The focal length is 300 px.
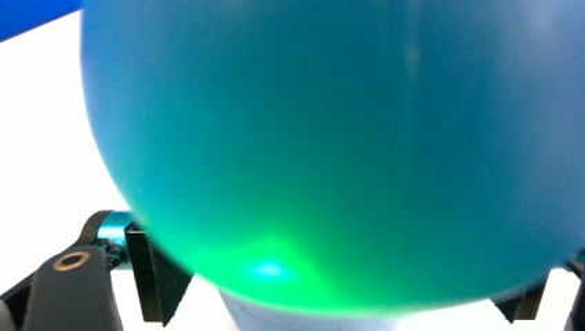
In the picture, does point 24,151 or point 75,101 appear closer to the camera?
point 24,151

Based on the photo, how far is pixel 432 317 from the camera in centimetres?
15.4

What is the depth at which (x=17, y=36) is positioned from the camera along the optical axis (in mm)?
319

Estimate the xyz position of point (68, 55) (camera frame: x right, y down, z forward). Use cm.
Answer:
(-22.4, -10.9, 29.8)

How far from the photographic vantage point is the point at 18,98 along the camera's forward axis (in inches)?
10.18

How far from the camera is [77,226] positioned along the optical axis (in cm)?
18.6

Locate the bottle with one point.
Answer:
(331, 138)

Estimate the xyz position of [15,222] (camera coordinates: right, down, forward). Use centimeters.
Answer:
(-17.4, 3.6, 18.8)

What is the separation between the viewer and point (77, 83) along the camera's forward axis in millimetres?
271

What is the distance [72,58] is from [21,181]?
0.488 ft

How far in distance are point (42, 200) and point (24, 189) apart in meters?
0.02

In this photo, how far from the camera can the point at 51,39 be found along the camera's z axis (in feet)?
1.03

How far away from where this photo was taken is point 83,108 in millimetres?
251

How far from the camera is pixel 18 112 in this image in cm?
24.8

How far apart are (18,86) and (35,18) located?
114 millimetres

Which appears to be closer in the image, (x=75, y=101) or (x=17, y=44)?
(x=75, y=101)
